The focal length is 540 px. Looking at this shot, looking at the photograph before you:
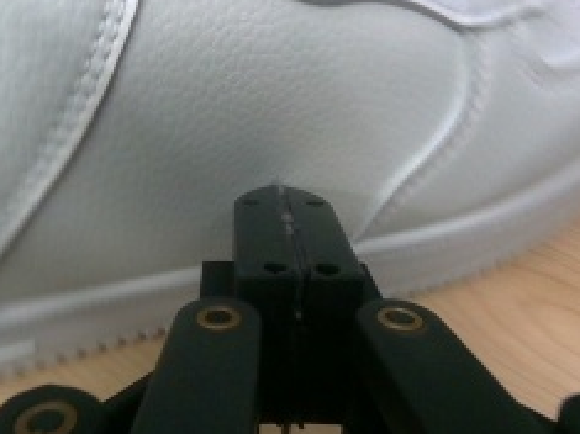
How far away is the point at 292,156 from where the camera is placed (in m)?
0.111

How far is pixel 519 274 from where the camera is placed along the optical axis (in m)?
0.160

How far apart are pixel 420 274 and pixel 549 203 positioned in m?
0.045

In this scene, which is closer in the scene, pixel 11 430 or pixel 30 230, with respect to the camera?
pixel 11 430

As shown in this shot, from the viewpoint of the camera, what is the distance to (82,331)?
116 millimetres

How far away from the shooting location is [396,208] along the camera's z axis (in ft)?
0.418

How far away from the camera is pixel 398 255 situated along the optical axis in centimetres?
13.2

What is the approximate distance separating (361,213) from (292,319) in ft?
0.174

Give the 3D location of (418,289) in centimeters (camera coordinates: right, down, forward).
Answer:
(3.3, 1.9, 14.4)

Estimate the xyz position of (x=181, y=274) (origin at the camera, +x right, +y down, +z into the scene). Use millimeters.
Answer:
(-24, 13, 116)

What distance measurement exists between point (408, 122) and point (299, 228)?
42 millimetres

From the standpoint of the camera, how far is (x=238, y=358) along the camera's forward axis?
0.205 feet

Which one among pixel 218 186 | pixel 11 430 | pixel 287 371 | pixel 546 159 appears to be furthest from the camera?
pixel 546 159

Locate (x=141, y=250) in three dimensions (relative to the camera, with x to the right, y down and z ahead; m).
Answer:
(-0.030, 0.007, 0.107)

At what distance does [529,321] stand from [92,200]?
0.395 feet

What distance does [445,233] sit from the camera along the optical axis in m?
0.136

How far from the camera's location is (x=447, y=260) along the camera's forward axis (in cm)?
14.3

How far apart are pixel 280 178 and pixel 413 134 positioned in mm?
32

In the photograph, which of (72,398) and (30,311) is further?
(30,311)

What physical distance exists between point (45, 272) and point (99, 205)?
1.9cm

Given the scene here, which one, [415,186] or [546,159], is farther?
[546,159]

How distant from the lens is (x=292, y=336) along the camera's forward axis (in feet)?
0.258

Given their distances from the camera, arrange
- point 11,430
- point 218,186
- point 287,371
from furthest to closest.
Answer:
point 218,186 > point 287,371 > point 11,430
